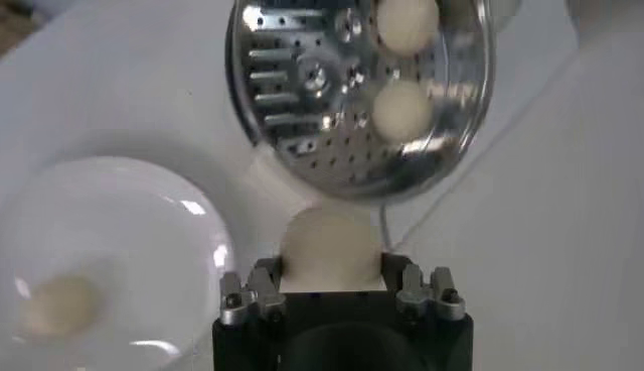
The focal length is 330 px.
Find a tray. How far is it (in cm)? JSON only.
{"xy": [301, 97], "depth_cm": 38.0}
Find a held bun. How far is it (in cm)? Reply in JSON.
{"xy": [333, 245], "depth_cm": 22.9}
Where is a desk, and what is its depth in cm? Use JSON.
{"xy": [121, 92], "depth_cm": 44.9}
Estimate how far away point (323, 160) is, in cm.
40.1
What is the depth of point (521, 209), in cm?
67.2
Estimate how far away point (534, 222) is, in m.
0.69
